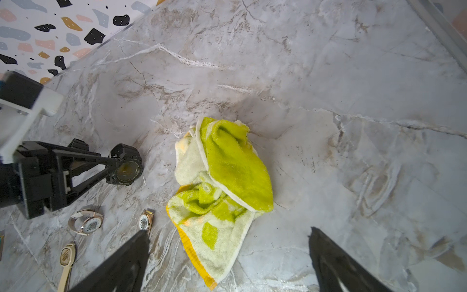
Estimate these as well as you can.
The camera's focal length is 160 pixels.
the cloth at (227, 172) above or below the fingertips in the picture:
above
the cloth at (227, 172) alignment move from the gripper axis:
4 millimeters to the left, 34 millimeters down
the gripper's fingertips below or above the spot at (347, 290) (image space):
above
